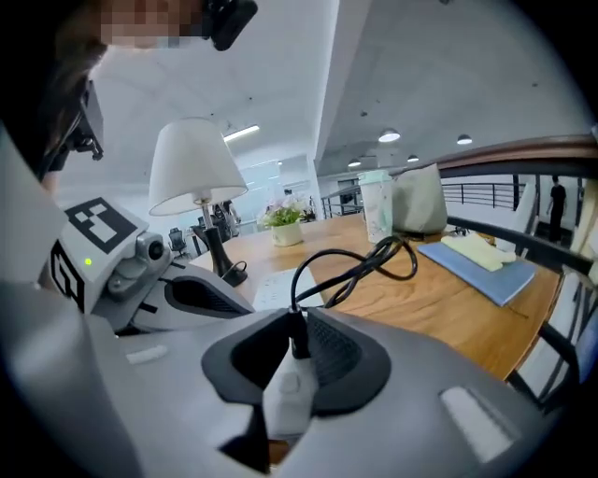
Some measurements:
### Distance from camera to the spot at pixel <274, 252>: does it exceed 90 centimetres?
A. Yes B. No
B. No

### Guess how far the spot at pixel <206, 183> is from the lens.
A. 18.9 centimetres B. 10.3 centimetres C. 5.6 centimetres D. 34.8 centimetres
A. 18.9 centimetres

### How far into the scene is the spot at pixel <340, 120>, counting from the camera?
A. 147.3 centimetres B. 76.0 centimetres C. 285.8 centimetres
C. 285.8 centimetres

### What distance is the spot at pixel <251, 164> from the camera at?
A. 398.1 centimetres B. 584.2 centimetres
A. 398.1 centimetres

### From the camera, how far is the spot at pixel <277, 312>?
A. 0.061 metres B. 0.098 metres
B. 0.098 metres

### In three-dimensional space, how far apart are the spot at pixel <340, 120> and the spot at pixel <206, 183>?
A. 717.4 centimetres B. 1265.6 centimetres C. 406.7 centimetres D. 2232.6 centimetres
C. 406.7 centimetres

